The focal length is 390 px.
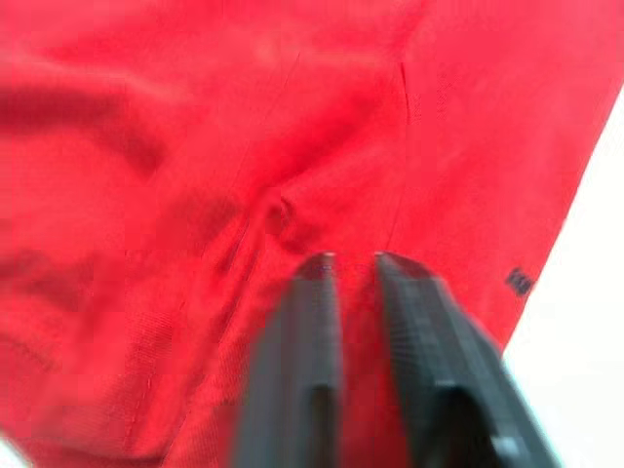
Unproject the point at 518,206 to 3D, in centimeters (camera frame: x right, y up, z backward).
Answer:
(6.0, 0.8, -11.0)

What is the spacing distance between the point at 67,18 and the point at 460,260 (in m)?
0.134

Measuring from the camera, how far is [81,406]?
3.42 inches

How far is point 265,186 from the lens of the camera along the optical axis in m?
0.100

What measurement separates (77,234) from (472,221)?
10.6 centimetres

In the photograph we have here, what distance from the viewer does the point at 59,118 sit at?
0.348ft

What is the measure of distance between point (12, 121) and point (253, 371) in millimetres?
100

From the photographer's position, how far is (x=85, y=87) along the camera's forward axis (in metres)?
0.105

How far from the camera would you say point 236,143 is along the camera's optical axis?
0.101m

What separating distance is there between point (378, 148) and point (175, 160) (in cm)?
5.5

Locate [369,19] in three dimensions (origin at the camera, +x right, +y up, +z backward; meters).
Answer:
(0.017, 0.063, -0.113)

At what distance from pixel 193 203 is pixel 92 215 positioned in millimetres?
28

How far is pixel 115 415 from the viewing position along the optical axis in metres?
0.087

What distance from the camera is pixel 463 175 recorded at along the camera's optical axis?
11.1cm

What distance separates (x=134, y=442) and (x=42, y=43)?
11.2 cm

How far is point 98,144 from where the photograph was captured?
4.14 inches

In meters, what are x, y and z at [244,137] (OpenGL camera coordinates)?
(-0.018, 0.025, -0.101)

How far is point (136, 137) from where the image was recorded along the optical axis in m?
0.103
